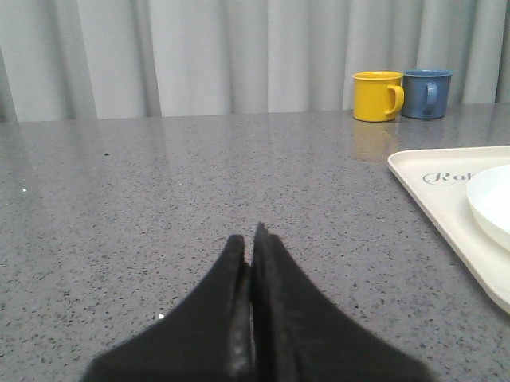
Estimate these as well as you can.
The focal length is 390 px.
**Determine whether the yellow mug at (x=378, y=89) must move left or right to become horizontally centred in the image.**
left

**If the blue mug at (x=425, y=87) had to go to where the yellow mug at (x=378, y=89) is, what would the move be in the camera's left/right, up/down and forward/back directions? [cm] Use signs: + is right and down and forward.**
[-7.0, 0.3, 0.3]

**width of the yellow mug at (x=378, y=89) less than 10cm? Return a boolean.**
True

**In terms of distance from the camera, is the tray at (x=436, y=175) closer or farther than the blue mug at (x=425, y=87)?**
closer

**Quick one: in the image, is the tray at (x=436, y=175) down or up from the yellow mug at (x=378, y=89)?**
down

